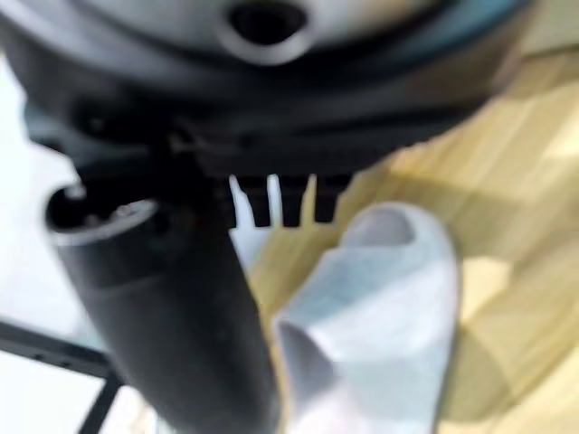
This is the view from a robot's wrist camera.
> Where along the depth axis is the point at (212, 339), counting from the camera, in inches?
I'd say 2.8 inches.
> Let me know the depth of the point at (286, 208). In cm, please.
Depth: 13.4 centimeters.
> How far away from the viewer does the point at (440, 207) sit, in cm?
I'd say 21.3 centimeters.
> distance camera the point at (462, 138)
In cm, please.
22.3 centimeters or so.
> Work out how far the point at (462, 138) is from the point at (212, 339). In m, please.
I get 0.243 meters.
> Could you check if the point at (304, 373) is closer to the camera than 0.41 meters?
Yes
